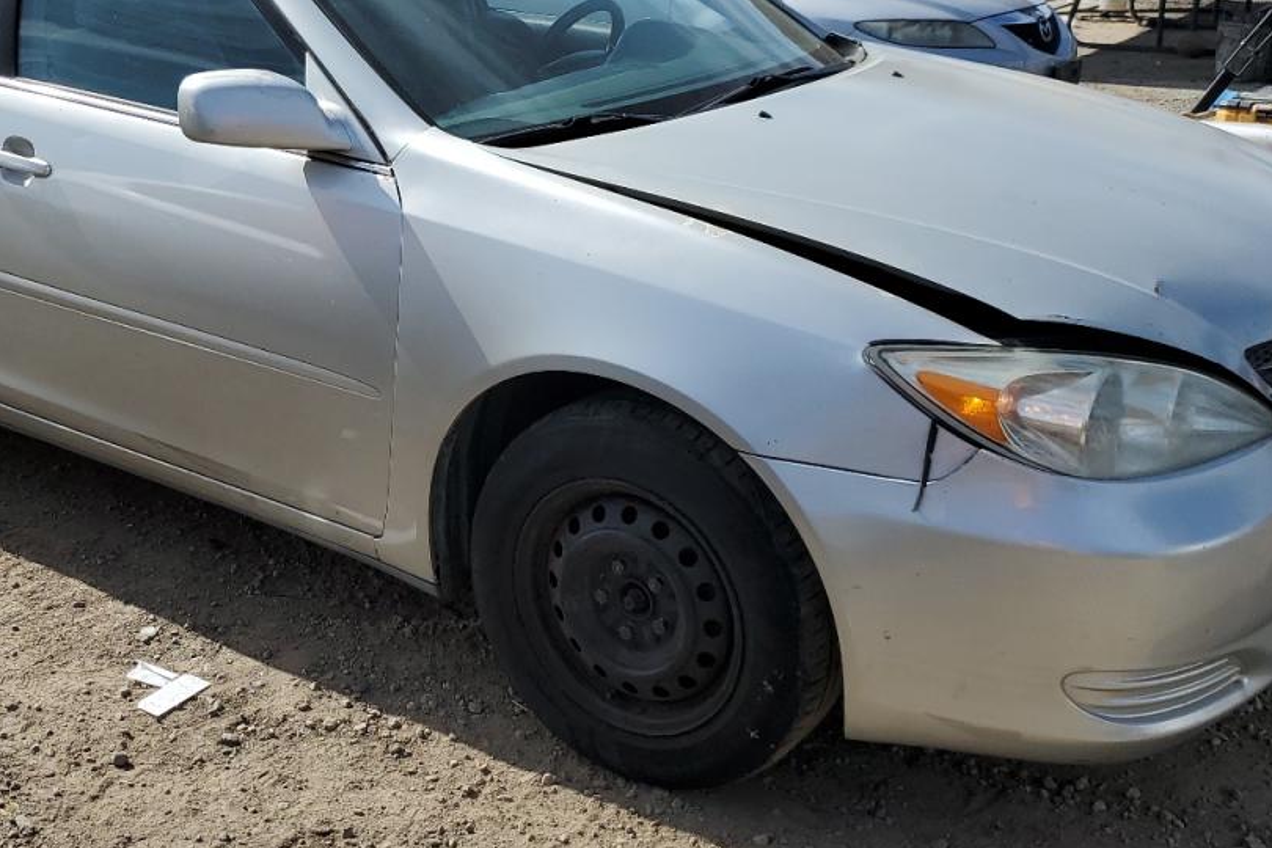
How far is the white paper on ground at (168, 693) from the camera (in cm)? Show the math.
Edge pixels: (143, 712), (200, 677)
Actual span ~ 14.0 cm
Apparent span = sqrt((200 - 143)**2 + (712 - 677)**2) = 67 px
Focal length ~ 1600 px
Distance = focal length * actual span / apparent span = 1600 * 14.0 / 67 = 334.3 cm
